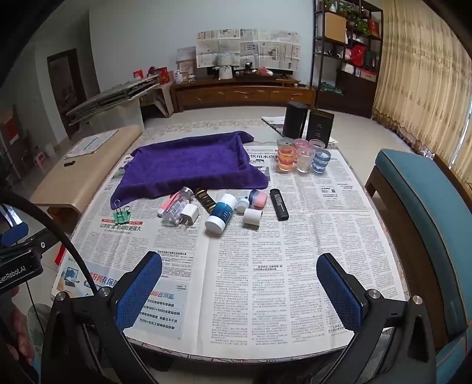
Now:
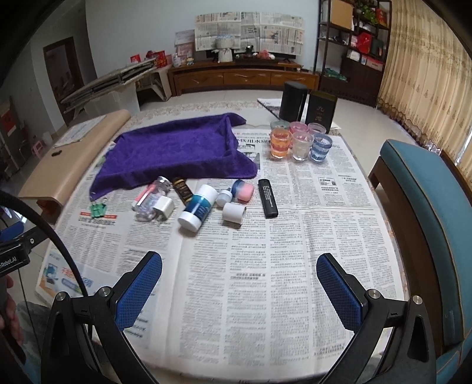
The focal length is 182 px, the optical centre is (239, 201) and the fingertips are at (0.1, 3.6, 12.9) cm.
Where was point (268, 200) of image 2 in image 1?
[280, 206]
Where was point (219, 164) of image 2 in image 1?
[236, 177]
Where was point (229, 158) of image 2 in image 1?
[244, 172]
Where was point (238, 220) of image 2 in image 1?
[257, 222]
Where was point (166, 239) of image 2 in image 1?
[193, 241]
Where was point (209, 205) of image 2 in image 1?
[231, 211]
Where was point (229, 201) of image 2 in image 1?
[248, 207]
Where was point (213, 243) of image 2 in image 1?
[236, 242]
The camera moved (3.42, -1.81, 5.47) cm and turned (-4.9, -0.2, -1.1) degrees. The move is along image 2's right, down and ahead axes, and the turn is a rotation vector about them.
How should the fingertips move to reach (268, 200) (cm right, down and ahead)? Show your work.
Match in image 1: (280, 206)
Lens distortion: small
Without the rotation = (280, 206) rotated by (4.9, 0.2, 1.1) degrees = (281, 191)
Parallax in x = 281 - 268 = 13 px
Pixels from centre = 281 - 239 = 42 px
Depth = (focal length * move right - pixels from centre * move ahead) / parallax = (182 * 3.42 - 42 * 5.47) / 13 = (622.44 - 229.74) / 13 = 392.7 / 13 = 30.2 cm
Right of the camera = (x - centre x) * depth / focal length = (268 - 239) * 30.2 / 182 = 4.8 cm
Down from the camera = (y - centre y) * depth / focal length = (200 - 201) * 30.2 / 182 = -0.2 cm
Offset = (right, down, depth) - fingertips = (4.8, -0.2, 30.2) - (0.1, 3.6, 12.9) = (4.7, -3.8, 17.3) cm
Would the fingertips close on that exact spot? no
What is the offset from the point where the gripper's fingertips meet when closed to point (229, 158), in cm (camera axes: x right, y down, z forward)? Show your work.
Match in image 1: (244, 172)
Lens distortion: too large to triangulate
Estimated depth ~ 33.7 cm
Right of the camera ~ -2.0 cm
Down from the camera ~ -8.2 cm
Offset = (right, down, depth) - fingertips = (-2.0, -8.2, 33.7) - (0.1, 3.6, 12.9) = (-2.1, -11.8, 20.8) cm
Would the fingertips close on that exact spot? no
